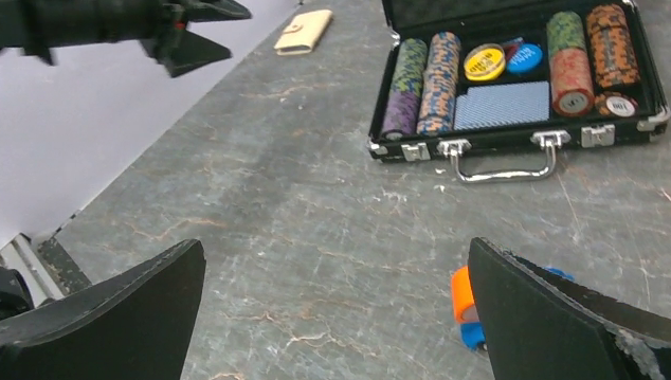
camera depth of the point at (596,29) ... 51 cm.
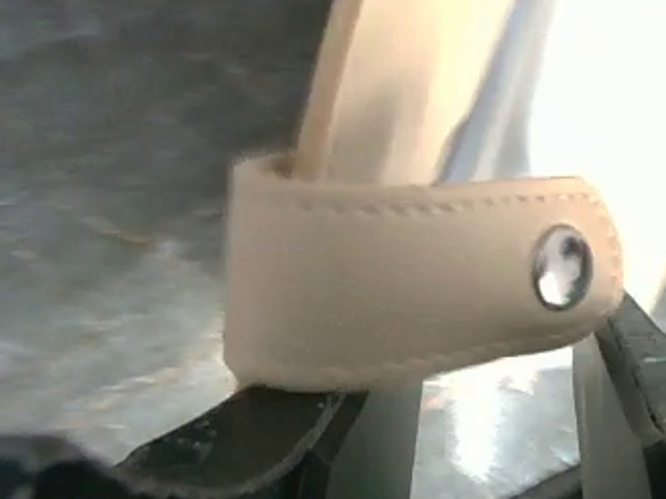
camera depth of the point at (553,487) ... 27 cm.
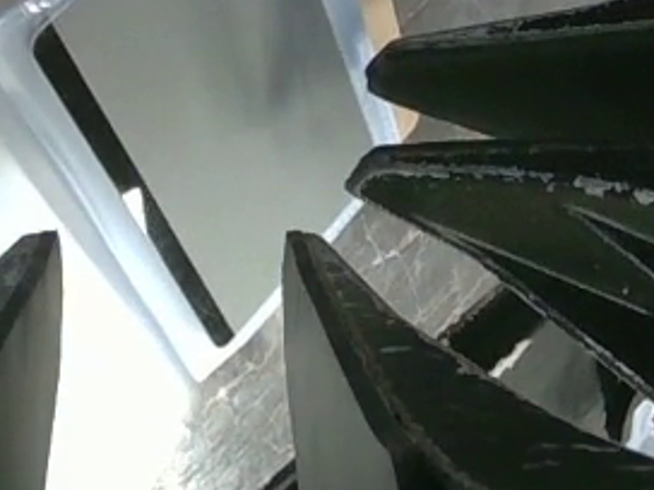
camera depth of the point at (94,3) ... 15 cm.
